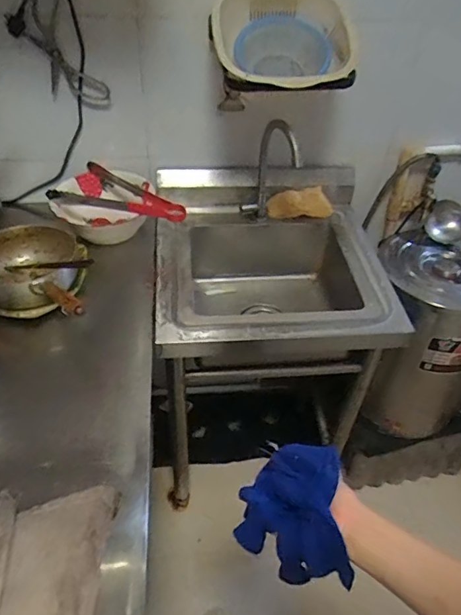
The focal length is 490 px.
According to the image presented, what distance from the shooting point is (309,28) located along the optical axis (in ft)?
2.98

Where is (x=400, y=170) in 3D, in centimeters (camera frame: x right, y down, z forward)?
(42.6, -34.3, 122.0)

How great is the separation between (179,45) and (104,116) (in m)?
0.22

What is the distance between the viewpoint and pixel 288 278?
4.195 feet

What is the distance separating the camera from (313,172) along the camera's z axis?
1.20 meters

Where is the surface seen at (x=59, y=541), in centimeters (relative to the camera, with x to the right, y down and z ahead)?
(-21.6, 29.5, 62.1)

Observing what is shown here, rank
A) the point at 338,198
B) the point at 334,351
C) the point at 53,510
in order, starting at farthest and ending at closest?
the point at 338,198, the point at 334,351, the point at 53,510

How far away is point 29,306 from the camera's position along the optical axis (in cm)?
89.3

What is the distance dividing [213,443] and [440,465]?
697 mm

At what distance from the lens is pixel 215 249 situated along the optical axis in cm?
122.0

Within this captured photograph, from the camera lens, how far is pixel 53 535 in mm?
625

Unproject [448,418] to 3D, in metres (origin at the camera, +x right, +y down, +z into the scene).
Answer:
(0.588, 0.300, 1.323)

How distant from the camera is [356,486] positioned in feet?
4.73

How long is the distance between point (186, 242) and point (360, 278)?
0.39 meters

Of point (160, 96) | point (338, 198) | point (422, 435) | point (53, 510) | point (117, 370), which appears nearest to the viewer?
point (53, 510)

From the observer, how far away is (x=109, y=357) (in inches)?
35.12

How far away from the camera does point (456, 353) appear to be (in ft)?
3.73

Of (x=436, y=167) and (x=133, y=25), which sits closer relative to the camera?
(x=133, y=25)

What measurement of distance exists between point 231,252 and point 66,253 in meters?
0.42

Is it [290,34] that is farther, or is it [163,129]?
[163,129]

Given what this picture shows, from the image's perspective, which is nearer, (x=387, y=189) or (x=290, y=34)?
(x=290, y=34)

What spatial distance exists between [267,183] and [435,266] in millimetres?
453

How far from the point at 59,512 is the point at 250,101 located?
853 millimetres
